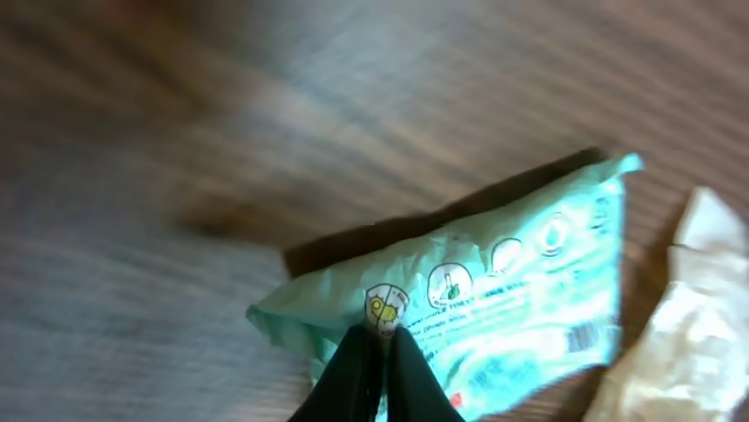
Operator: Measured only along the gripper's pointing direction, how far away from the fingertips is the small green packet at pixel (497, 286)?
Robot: 1.9 cm
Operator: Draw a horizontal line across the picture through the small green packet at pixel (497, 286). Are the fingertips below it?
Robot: yes
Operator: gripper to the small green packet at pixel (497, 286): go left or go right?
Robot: right
